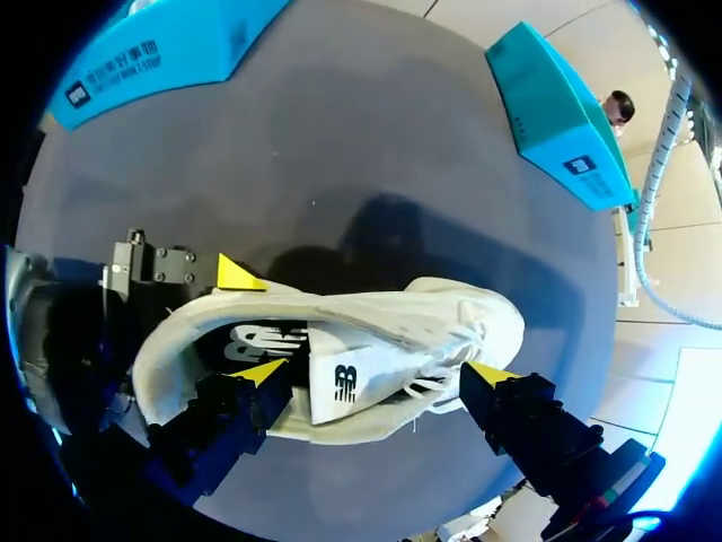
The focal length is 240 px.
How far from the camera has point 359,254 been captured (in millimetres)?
199

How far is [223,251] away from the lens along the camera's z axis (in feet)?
0.529

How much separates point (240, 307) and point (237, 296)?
1.8 centimetres

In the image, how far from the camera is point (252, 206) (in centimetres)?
17.0

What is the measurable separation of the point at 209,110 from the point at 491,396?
0.312 meters

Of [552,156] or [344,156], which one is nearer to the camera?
[344,156]

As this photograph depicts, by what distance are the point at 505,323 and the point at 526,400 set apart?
12.5 centimetres

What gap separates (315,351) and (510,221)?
284 mm

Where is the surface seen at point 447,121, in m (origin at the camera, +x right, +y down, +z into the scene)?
(0.088, -0.195, 0.240)

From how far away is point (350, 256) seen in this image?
19.7 centimetres

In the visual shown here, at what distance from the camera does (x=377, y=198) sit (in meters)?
0.206

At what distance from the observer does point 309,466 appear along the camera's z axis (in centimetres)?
17.5

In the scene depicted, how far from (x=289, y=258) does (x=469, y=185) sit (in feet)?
0.687

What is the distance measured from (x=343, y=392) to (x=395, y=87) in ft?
1.010

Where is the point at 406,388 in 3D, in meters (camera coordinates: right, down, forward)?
(0.016, 0.060, 0.118)

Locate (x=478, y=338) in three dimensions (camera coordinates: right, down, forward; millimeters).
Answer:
(60, 36, 128)

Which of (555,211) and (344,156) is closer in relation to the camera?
(344,156)

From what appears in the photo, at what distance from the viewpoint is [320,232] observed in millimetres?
189

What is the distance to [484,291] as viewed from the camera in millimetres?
185

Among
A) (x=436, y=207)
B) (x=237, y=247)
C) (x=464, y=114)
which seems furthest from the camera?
(x=464, y=114)

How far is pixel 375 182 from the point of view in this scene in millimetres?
206

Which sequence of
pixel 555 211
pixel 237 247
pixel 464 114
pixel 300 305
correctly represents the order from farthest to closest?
pixel 555 211 > pixel 464 114 > pixel 237 247 > pixel 300 305

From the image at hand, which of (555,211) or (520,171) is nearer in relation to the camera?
(520,171)
